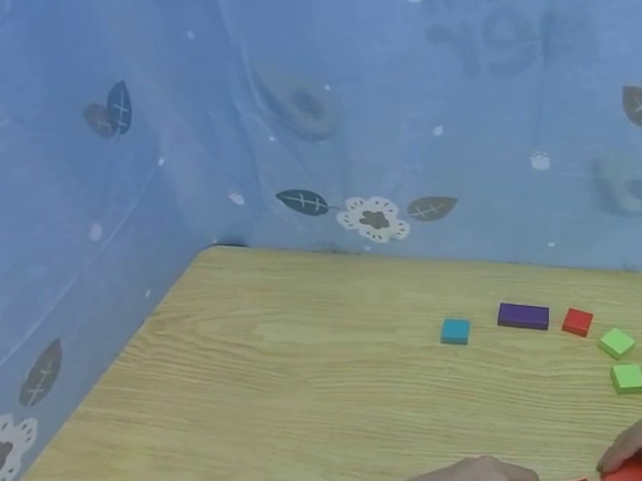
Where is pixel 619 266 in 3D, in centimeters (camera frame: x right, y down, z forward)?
(38.8, 3.8, 61.2)

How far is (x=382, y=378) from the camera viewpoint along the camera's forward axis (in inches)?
22.23

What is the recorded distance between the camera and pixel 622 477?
407mm

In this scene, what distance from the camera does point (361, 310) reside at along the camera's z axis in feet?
2.140

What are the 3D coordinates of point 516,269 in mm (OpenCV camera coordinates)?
(255, 43, 653)

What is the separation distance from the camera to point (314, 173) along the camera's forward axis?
2.129 feet

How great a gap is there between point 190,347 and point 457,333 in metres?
0.310

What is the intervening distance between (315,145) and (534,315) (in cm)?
33.7

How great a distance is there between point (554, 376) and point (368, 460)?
0.214 m

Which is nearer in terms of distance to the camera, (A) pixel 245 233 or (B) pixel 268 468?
(B) pixel 268 468

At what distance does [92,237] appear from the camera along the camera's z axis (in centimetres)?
58.7

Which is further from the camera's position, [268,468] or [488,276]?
[488,276]

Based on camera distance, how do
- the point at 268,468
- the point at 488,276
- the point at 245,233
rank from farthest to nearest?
the point at 245,233
the point at 488,276
the point at 268,468

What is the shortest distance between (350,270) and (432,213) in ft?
0.501

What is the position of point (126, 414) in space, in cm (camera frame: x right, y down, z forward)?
(-19.1, 19.8, 60.7)

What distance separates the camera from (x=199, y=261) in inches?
31.44

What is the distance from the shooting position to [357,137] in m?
0.583

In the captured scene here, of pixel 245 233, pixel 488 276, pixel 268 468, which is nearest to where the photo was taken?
pixel 268 468

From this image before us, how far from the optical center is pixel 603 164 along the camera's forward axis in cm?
50.2

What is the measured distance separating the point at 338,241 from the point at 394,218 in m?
0.098

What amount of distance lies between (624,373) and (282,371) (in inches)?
14.68

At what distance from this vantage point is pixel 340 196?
66.4 centimetres
